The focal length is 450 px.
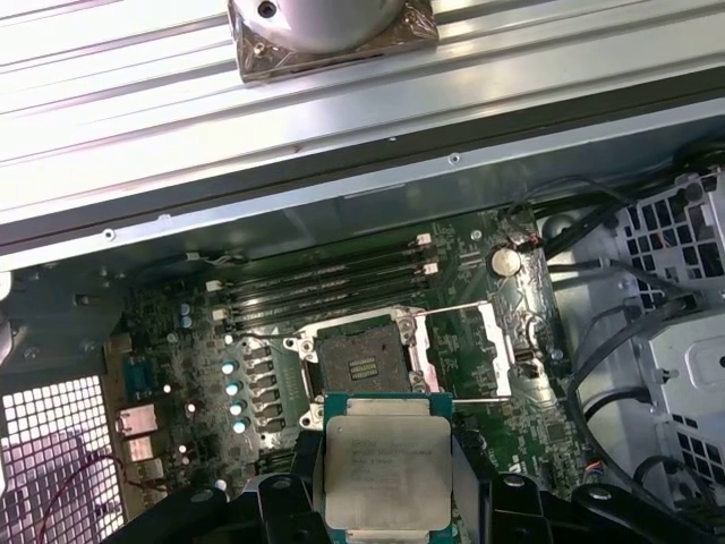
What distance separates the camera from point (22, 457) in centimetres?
21.3

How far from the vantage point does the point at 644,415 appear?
32.2cm

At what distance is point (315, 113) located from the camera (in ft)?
1.172

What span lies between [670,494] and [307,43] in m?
0.425

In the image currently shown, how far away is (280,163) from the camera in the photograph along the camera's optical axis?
174 mm

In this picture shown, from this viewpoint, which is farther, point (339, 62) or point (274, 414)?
point (339, 62)

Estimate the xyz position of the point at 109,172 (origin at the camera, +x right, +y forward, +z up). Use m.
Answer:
(-0.199, 0.355, 0.083)

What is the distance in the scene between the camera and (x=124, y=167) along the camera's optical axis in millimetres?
355

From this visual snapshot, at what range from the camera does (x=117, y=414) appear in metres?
0.289

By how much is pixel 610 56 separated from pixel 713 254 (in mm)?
185

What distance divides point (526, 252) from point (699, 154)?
11.3 centimetres

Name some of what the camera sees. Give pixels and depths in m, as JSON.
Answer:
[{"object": "green motherboard", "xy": [181, 374], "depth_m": 0.318}, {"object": "cpu cover", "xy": [467, 353], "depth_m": 0.315}]

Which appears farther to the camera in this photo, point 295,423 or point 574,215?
point 574,215

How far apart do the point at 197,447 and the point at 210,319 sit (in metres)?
0.089

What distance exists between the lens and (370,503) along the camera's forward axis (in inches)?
6.03

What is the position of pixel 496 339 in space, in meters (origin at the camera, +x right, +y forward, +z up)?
(0.096, 0.316, -0.044)

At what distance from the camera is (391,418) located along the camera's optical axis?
0.157 metres
